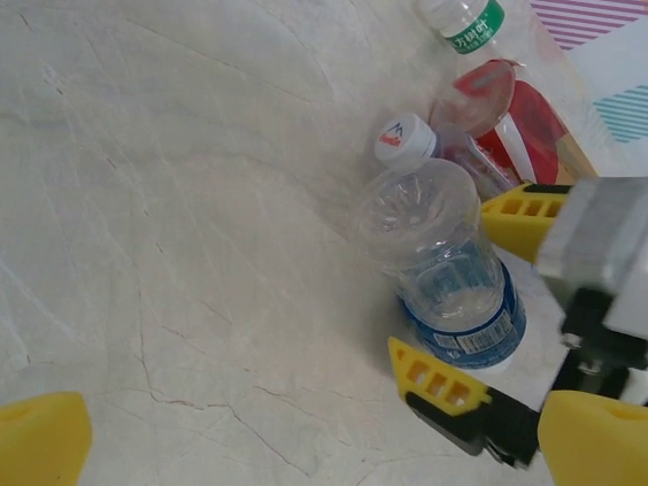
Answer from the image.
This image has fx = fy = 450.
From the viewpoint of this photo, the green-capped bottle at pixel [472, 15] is 0.308 meters away.
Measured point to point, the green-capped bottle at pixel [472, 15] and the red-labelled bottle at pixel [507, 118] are 0.087 meters apart.
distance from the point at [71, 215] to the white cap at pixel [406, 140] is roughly 0.166 meters
